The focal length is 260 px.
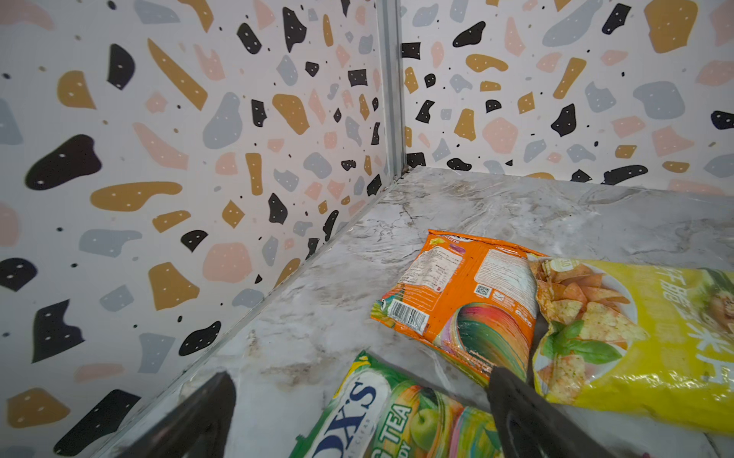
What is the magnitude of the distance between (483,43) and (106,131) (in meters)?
0.501

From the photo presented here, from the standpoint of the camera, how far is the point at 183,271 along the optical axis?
28.0 centimetres

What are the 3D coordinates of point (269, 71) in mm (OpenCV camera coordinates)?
(-115, -196, 318)

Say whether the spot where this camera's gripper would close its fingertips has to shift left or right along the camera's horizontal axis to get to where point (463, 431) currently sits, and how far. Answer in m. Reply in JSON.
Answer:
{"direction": "right", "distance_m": 0.063}

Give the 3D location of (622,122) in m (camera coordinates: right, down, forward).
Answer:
(0.379, -0.162, 0.375)

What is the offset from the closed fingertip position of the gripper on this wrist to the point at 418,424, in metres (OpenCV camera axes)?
(0.036, 0.057, 0.067)

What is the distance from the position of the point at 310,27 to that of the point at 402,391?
0.421m

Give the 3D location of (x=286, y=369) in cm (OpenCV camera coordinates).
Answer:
(-6.8, 10.8, 23.1)

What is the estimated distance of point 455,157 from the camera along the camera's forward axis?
1.734ft

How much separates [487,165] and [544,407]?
50.7 centimetres

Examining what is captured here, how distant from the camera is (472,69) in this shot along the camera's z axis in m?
0.439

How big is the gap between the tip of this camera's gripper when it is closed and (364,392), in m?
0.102

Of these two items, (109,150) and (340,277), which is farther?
(340,277)

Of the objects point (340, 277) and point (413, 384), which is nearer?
point (413, 384)

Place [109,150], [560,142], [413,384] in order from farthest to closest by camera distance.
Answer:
[560,142] > [109,150] > [413,384]

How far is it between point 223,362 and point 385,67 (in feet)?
1.671

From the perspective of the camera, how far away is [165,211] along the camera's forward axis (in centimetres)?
25.7

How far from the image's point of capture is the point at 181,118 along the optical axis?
0.833 feet

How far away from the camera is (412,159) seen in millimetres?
582

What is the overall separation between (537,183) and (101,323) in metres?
0.584

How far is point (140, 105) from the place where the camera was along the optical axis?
0.746ft

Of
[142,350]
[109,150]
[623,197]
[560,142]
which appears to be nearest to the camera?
[109,150]

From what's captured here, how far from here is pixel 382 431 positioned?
161 millimetres

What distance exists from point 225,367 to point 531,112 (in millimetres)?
545

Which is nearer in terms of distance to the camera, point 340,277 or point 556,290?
point 556,290

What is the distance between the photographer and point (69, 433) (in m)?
0.229

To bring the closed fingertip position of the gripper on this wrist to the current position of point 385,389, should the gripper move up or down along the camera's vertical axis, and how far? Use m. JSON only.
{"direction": "down", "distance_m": 0.047}
